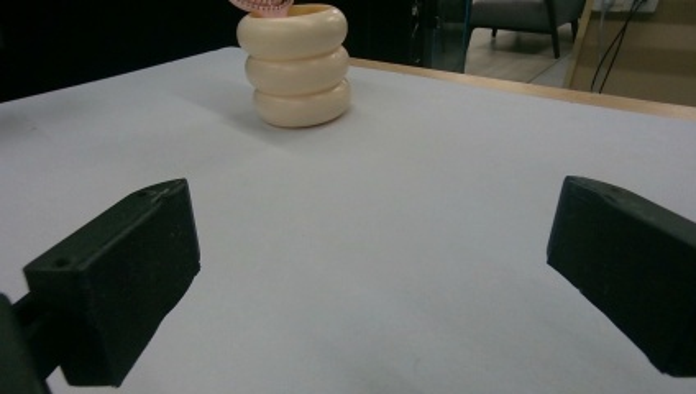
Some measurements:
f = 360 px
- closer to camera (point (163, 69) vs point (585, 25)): point (163, 69)
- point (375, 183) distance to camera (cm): 26.5
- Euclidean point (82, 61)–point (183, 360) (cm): 80.8
